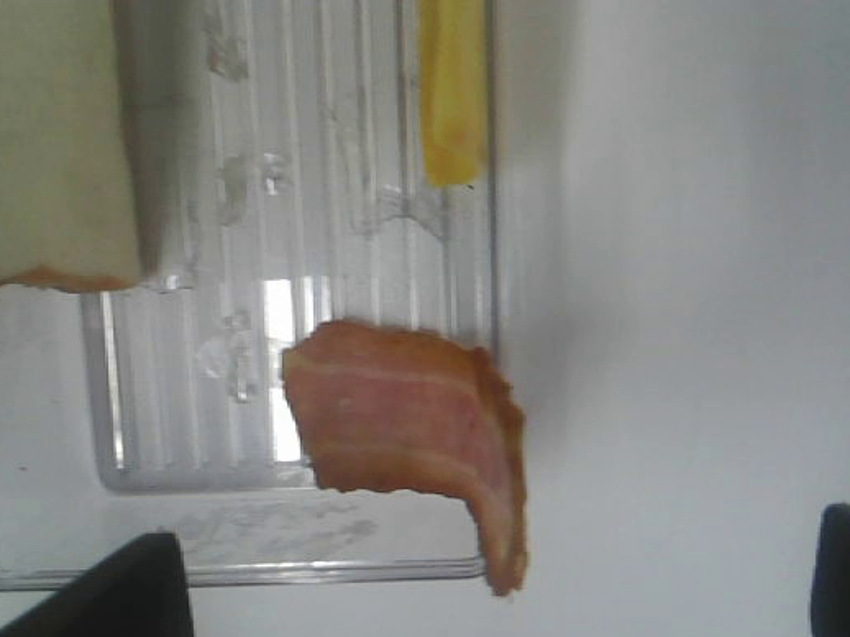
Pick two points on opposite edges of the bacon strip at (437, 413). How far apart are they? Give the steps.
True size ~ 4.9 cm
Edge pixels: (390, 490), (477, 348)
Size in the image = sqrt((477 - 390)**2 + (490 - 348)**2) = 167 px
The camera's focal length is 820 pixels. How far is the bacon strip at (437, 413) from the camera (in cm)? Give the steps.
Depth = focal length * true size / size in the image = 820 * 4.9 / 167 = 24.1 cm
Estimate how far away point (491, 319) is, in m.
0.241
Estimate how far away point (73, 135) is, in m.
0.208
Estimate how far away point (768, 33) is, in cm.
22.9
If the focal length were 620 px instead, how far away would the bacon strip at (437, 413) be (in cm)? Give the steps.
Depth = focal length * true size / size in the image = 620 * 4.9 / 167 = 18.2 cm
